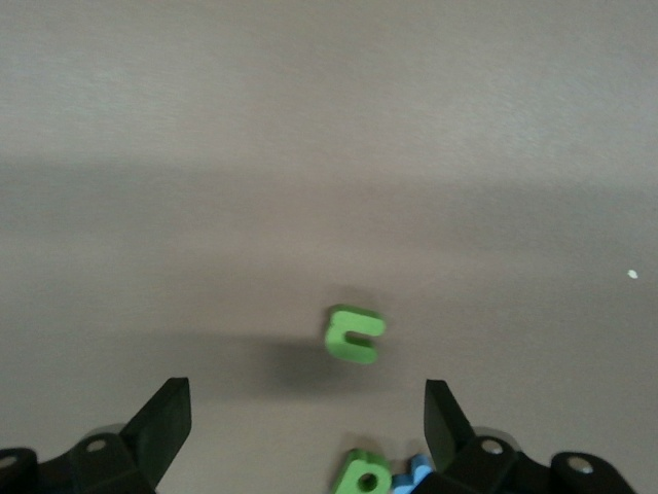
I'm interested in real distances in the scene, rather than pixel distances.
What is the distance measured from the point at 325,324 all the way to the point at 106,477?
0.361 ft

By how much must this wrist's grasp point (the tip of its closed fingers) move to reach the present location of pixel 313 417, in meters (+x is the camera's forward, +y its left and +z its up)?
(0.032, -0.001, -0.020)

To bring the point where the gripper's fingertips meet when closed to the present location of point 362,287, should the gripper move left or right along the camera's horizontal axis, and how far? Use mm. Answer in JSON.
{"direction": "right", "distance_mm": 24}

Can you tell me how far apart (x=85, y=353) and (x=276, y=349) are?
0.088 meters

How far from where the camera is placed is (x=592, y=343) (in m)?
0.193

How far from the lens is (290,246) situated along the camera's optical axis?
0.176 m

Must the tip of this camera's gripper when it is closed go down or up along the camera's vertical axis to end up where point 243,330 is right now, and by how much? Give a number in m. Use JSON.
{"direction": "up", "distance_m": 0.025}

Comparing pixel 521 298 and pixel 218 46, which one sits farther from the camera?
pixel 521 298

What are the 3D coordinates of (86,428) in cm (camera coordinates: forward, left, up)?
(19.2, 11.9, -8.6)

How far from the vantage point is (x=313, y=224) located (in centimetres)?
17.4

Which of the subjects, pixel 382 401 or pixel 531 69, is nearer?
pixel 531 69

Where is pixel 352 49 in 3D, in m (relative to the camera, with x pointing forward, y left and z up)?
(0.159, -0.008, 0.081)

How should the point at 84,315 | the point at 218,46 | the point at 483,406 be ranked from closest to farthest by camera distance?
the point at 218,46, the point at 84,315, the point at 483,406

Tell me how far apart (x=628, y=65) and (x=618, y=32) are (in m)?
0.014

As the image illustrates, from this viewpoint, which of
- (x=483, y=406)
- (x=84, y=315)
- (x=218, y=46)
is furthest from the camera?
(x=483, y=406)

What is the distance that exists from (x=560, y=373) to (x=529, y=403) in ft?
0.071

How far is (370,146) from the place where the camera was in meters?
0.168

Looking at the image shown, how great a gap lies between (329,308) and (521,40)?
0.454 ft

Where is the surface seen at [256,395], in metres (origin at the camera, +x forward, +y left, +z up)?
(0.192, 0.037, -0.070)

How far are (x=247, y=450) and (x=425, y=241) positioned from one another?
0.445 feet

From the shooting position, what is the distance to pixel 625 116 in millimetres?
169

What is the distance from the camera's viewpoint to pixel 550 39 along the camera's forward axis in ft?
0.529

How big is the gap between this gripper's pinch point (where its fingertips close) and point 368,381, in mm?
40

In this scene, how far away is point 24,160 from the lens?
163mm

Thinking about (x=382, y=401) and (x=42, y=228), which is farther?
(x=382, y=401)

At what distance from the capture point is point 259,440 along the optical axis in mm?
198

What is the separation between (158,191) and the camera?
0.168 m
